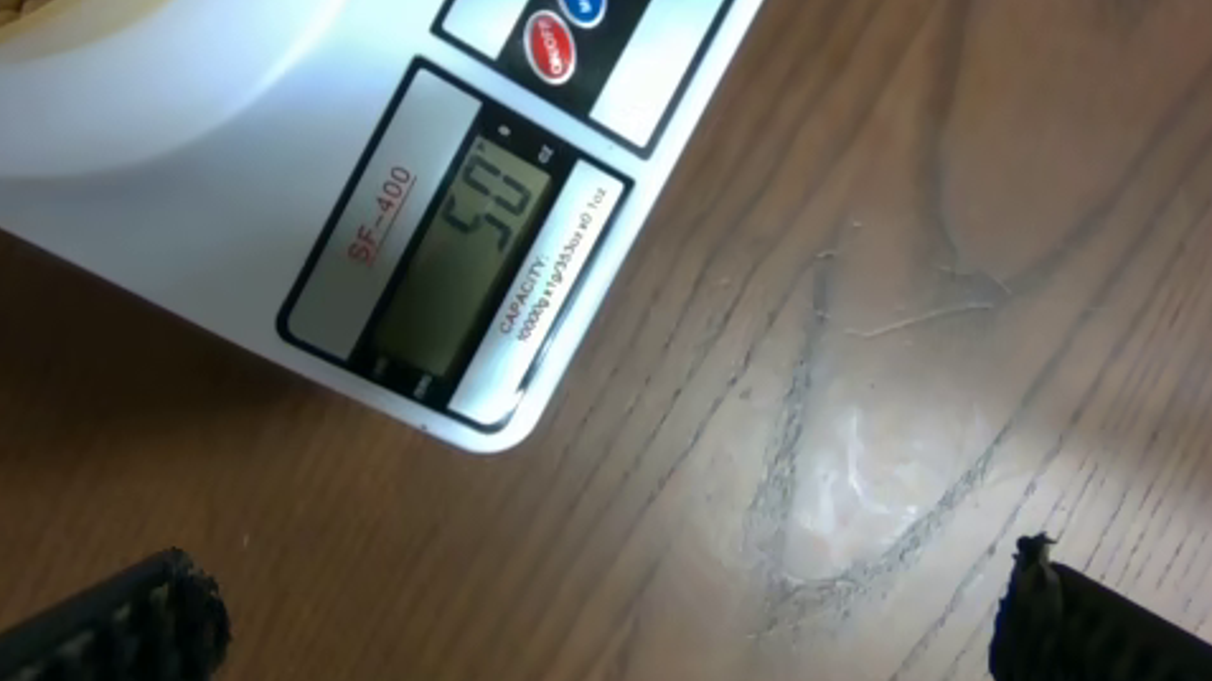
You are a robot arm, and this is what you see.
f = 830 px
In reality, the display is 1.9 cm wide.
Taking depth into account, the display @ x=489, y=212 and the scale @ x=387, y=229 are 2.2 cm apart.
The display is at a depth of 18.5 cm.
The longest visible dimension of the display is 5.2 cm.
